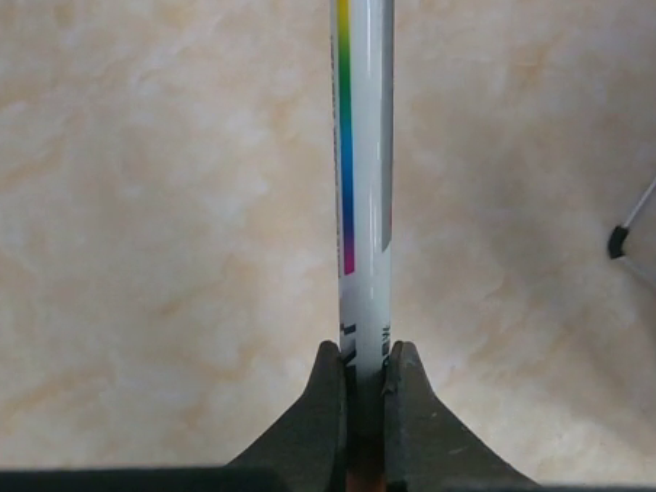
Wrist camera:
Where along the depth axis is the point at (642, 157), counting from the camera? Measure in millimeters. 478 millimeters from the camera.
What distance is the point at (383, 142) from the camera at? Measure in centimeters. The point at (383, 142) sits about 10.6 centimeters away.
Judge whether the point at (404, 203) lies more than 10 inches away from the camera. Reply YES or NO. YES
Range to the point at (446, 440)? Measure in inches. It's about 3.3 inches away.
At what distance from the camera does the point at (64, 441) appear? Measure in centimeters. 40.6 centimeters from the camera.
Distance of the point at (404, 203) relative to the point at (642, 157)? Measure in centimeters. It's about 19.7 centimeters.
